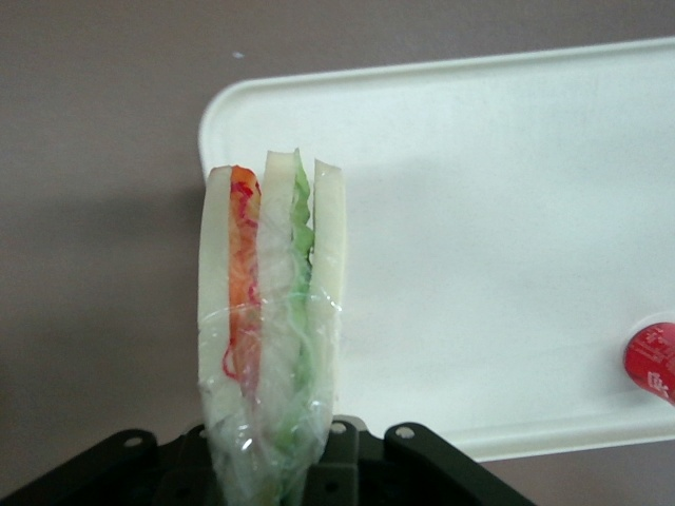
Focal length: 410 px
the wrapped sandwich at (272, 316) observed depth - 123 millimetres
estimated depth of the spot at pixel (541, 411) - 300 millimetres
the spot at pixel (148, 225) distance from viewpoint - 258 millimetres
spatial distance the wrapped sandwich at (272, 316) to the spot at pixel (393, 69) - 182 millimetres
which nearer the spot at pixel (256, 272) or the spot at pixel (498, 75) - the spot at pixel (256, 272)
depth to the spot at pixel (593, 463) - 314 millimetres
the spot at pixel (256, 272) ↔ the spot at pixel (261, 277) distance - 2 millimetres
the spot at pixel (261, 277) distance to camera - 128 millimetres
